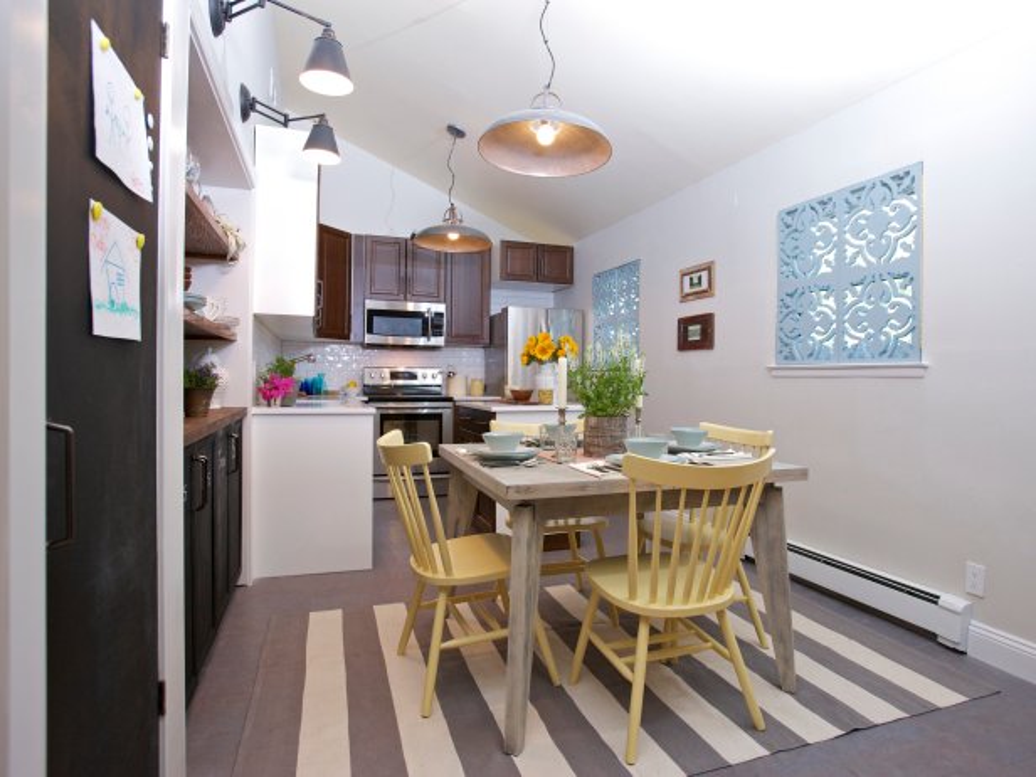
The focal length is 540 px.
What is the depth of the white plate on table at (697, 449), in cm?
198.1
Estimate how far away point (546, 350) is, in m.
2.488
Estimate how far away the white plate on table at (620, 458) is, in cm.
180.5
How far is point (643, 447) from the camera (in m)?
1.776
